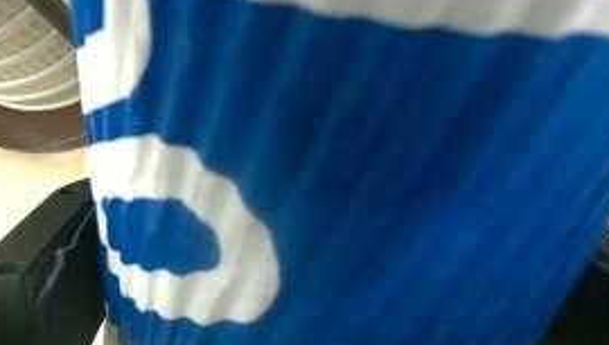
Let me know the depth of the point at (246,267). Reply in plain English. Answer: It's roughly 0.051 m from the lens.
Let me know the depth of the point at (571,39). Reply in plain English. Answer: It's roughly 0.040 m from the lens.
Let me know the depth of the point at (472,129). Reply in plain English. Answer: It's roughly 0.043 m from the lens.
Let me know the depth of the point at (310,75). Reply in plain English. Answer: It's roughly 0.040 m from the lens.
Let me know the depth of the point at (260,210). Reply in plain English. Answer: It's roughly 0.048 m from the lens.
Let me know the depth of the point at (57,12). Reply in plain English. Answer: It's roughly 0.114 m from the lens.
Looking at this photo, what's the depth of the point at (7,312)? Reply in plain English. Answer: Approximately 0.057 m.
